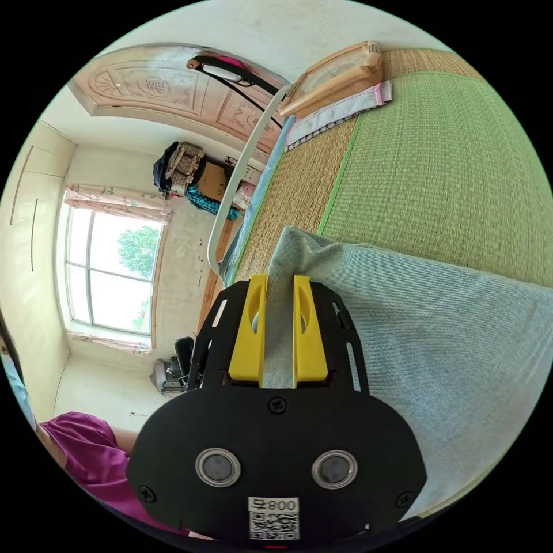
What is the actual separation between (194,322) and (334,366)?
3.545 meters

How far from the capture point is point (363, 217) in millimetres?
225

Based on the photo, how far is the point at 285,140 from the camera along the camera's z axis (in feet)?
1.528

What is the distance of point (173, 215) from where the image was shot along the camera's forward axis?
2.160 meters

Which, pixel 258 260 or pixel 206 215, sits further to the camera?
pixel 206 215

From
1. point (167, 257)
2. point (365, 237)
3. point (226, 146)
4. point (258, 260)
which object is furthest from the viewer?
point (167, 257)

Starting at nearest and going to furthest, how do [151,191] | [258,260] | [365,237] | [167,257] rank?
1. [365,237]
2. [258,260]
3. [151,191]
4. [167,257]

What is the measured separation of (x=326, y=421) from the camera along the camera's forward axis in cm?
3.9

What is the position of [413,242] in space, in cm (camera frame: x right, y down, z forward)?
(17.4, -5.0, 16.1)

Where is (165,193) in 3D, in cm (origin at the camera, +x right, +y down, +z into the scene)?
(-148.8, -114.4, 162.0)

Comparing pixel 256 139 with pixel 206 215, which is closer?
pixel 256 139

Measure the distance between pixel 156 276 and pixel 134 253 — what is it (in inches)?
23.87

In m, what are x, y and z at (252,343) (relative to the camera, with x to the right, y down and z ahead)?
(-0.012, 0.029, 0.072)

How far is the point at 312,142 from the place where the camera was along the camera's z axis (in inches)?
13.89

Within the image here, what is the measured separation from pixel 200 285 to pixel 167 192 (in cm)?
173.6

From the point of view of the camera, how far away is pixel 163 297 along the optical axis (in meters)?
2.580

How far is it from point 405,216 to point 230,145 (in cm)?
187.2

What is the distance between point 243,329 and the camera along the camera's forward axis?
0.077m

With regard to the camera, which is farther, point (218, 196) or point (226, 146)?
point (218, 196)

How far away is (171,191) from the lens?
5.034 ft

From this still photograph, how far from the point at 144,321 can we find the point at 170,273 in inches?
50.40

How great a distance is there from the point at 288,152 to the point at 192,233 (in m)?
2.517

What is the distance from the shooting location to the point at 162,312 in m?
2.638
